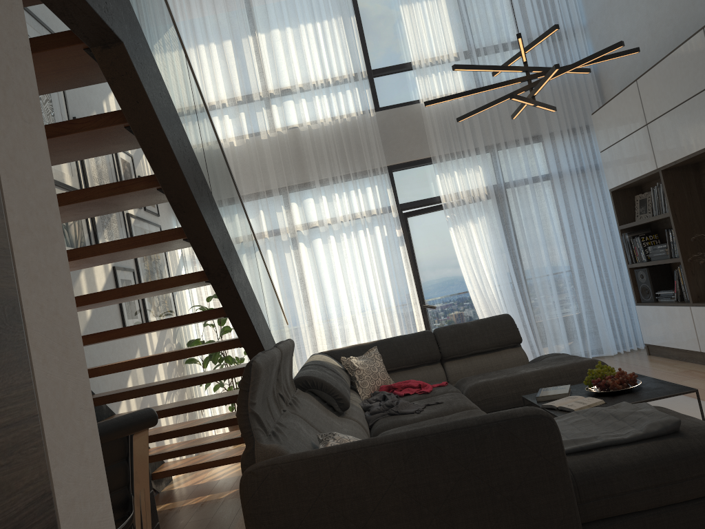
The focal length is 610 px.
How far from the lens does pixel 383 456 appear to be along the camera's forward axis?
196 cm

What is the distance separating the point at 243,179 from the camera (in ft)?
21.2

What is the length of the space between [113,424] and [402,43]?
256 inches

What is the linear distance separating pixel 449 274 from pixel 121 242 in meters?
4.78

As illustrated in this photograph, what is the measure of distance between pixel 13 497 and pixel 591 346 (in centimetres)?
660

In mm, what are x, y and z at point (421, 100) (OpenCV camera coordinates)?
(746, -1781, 6651)

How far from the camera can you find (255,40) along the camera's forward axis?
6.63m

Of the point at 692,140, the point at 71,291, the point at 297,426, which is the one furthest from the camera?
the point at 692,140

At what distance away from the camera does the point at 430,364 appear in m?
4.78

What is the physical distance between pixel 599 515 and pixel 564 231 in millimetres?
4784

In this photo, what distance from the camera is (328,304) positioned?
6524 millimetres

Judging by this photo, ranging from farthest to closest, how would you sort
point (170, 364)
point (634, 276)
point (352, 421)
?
point (634, 276)
point (170, 364)
point (352, 421)

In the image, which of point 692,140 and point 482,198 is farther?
point 482,198

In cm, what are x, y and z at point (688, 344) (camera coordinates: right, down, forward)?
(289, 69, 525)

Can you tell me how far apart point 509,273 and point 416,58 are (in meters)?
2.51

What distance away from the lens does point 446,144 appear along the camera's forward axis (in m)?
6.51

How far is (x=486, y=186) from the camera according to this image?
6.52 m

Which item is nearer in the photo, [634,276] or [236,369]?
[236,369]

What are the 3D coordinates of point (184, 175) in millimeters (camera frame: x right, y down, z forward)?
(-620, -326, 2250)

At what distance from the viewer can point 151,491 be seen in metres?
2.90

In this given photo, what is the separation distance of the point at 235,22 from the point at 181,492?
484 centimetres

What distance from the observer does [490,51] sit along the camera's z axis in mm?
6575

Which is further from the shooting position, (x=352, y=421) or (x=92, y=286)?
(x=92, y=286)
